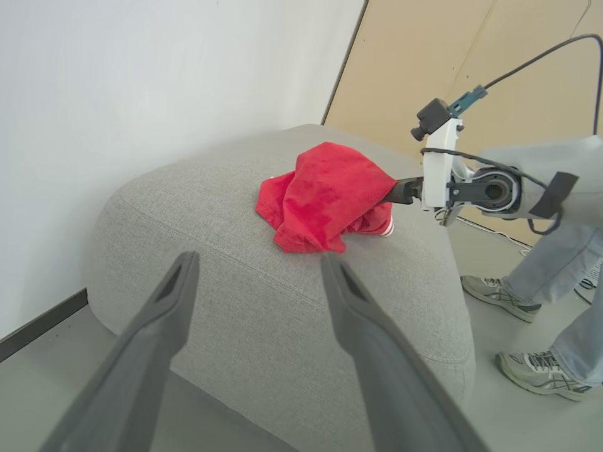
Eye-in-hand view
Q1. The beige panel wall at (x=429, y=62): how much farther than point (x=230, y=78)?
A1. 90cm, approximately.

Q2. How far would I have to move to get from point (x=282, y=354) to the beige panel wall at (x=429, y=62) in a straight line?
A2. Close to 175cm.

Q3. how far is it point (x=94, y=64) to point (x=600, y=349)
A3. 124cm

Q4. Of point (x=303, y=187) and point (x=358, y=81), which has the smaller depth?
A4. It's point (x=303, y=187).

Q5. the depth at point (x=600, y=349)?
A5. 81cm from the camera.

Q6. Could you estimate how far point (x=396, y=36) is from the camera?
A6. The depth is 161cm.

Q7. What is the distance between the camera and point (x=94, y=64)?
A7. About 39cm from the camera.

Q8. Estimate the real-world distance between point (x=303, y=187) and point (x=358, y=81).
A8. That's roughly 157cm.

